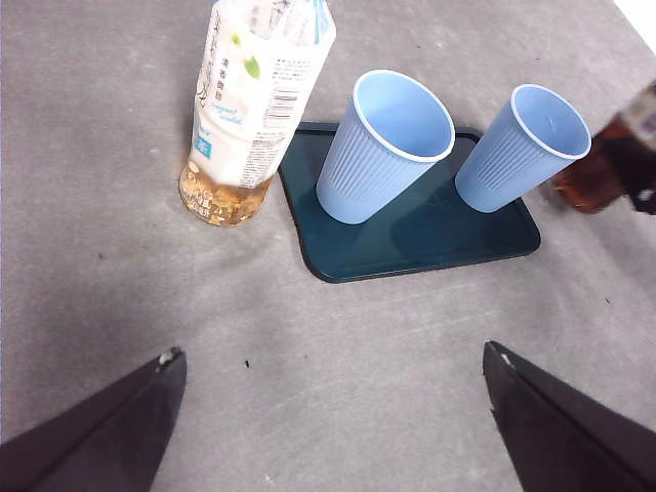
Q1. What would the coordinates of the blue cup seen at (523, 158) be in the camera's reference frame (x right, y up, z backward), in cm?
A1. 16.2, 7.7, -40.3

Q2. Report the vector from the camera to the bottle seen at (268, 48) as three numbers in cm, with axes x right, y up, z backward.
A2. -3.3, 9.6, -22.6

